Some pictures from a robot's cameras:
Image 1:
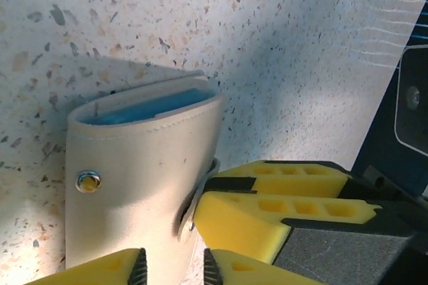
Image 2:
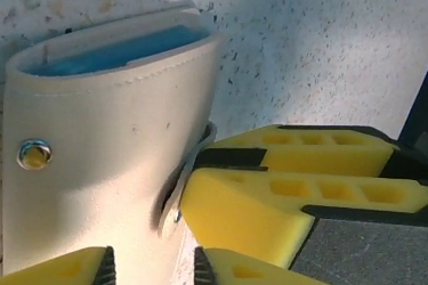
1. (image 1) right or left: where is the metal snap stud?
left
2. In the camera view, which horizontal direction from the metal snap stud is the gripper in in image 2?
right
